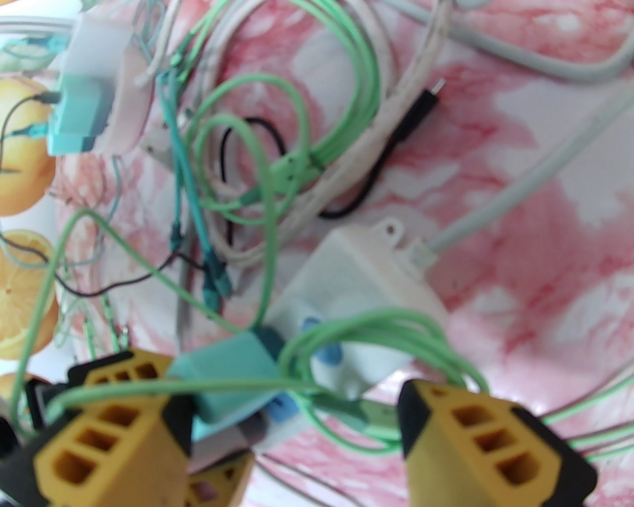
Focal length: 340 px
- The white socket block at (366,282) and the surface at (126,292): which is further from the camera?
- That would be the surface at (126,292).
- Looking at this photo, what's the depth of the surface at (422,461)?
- It's 6.7 cm away.
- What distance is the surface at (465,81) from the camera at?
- Looks like 9.9 cm.
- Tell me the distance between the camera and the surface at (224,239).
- Close to 17.4 cm.
